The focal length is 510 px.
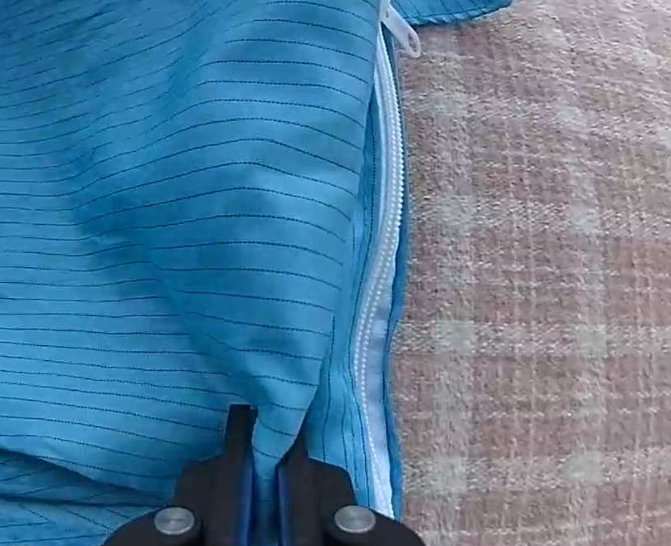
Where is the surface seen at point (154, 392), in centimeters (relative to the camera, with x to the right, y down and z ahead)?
(-4.2, 2.8, 11.1)

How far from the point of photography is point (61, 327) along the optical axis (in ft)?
0.39

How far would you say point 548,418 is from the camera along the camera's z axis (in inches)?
5.25

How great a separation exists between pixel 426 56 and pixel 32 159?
0.448 ft

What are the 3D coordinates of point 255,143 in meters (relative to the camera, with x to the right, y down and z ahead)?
(-0.017, -0.028, 0.106)

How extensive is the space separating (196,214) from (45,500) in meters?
0.09

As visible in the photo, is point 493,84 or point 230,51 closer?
point 230,51

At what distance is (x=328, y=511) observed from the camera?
8.0 centimetres

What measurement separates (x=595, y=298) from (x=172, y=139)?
5.06 inches

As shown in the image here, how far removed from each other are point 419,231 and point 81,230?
97 mm

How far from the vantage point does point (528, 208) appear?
0.494ft

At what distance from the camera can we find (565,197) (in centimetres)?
15.2

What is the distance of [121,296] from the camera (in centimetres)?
12.3

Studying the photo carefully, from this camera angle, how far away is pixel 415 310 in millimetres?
143

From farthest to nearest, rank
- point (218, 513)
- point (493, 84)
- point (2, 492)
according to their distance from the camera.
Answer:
point (493, 84) → point (2, 492) → point (218, 513)

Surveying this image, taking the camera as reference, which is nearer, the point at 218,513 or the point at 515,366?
the point at 218,513

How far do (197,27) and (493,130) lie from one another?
9.7 centimetres

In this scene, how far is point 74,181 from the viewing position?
133 mm

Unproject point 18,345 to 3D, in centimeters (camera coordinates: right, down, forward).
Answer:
(-8.3, 1.9, 11.5)

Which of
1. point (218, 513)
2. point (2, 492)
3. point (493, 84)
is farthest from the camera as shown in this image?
point (493, 84)

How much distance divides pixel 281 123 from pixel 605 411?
121 mm

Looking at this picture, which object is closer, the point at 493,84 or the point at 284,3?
the point at 284,3

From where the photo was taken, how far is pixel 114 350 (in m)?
0.12
